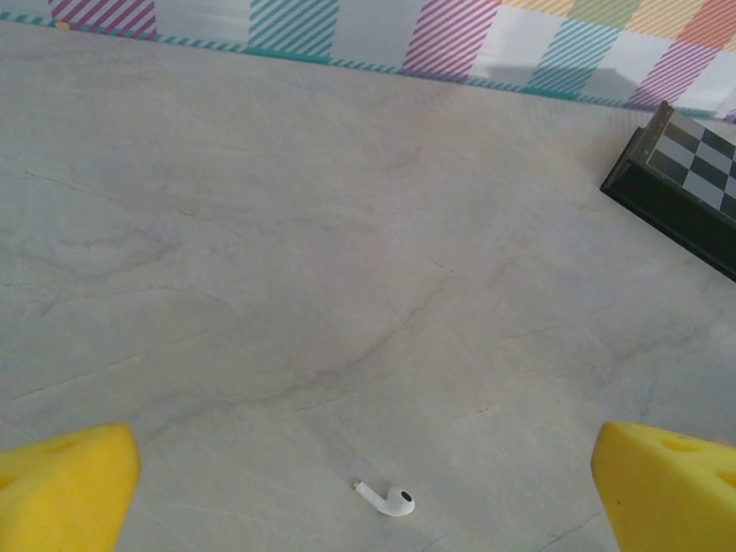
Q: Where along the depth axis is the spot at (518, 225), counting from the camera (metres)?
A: 0.405 metres.
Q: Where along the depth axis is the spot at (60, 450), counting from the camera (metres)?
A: 0.078 metres.
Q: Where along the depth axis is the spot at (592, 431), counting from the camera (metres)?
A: 0.303 metres.
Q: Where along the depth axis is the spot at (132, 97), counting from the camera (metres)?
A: 0.371 metres.
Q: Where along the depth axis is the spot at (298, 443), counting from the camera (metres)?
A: 0.250 metres.
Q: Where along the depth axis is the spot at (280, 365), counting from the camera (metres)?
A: 0.273 metres.
